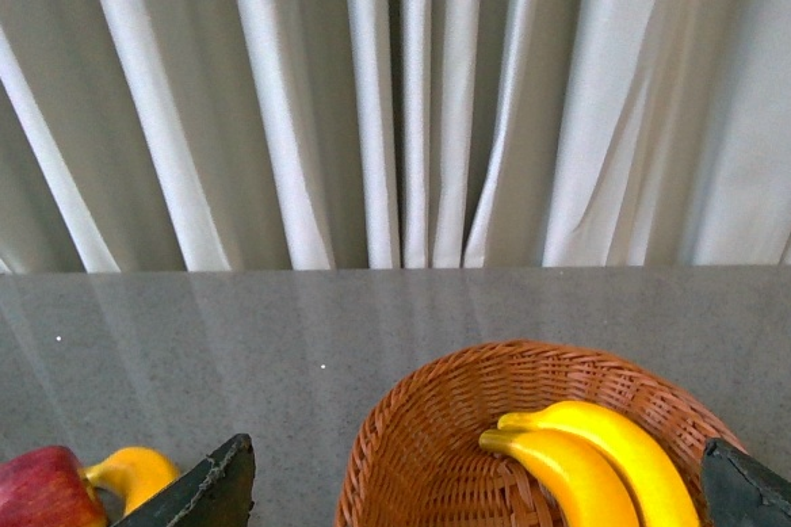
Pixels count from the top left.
<question>When laying out callouts, which side of the apple at pixel [52, 514], left or right, is nearer the gripper?</question>
<answer>Right.</answer>
<question>Should a hand pushing the apple at pixel [52, 514] toward the gripper rest on its right side, camera's view?</question>
<answer>No.</answer>
